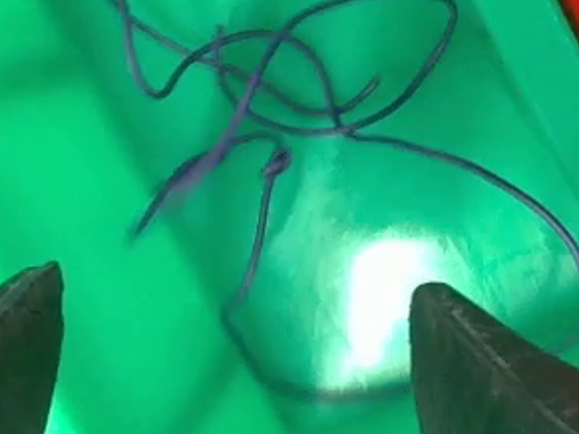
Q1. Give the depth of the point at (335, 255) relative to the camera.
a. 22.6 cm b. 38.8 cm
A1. a.

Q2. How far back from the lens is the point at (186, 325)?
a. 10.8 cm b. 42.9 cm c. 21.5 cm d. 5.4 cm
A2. c.

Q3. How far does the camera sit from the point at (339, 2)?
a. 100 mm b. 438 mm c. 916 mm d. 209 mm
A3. d.

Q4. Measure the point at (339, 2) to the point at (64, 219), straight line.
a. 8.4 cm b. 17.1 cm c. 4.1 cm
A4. a.

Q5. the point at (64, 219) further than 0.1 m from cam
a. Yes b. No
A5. a.

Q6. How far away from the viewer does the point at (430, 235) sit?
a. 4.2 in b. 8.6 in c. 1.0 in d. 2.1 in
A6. b.

